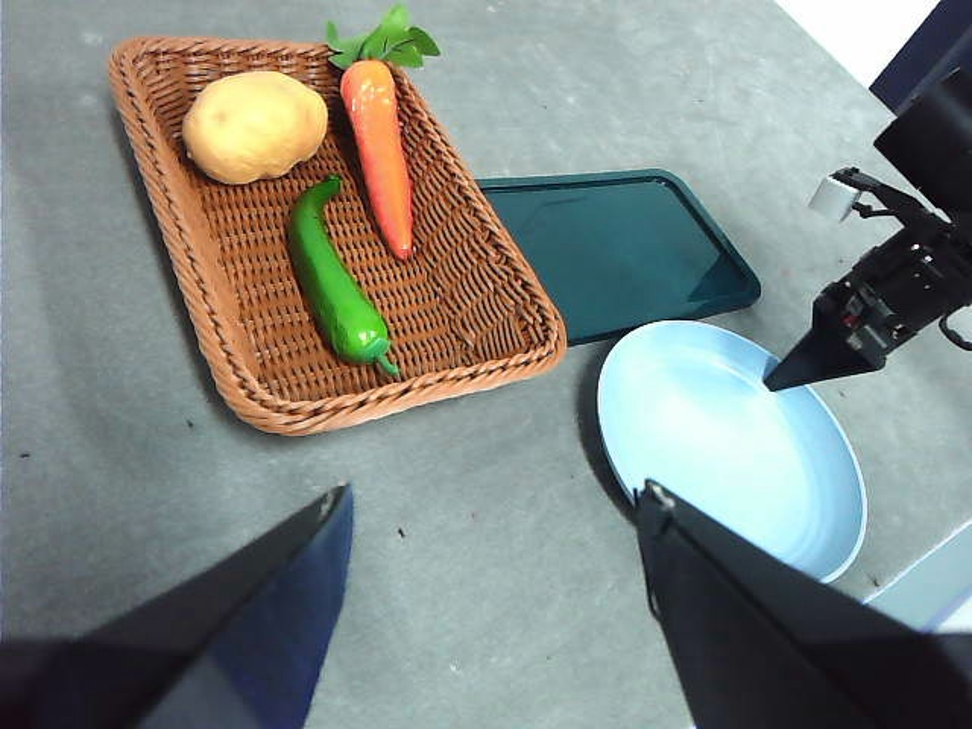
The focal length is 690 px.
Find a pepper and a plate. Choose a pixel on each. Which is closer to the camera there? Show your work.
Pepper: pixel (333, 280), depth ≈ 39.0 cm
Plate: pixel (729, 441), depth ≈ 48.2 cm
Depths: 39.0 < 48.2
Answer: pepper
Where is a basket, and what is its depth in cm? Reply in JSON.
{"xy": [501, 258], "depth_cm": 43.0}
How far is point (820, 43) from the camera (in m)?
1.042
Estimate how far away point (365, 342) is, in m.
0.376
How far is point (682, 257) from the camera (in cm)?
58.5
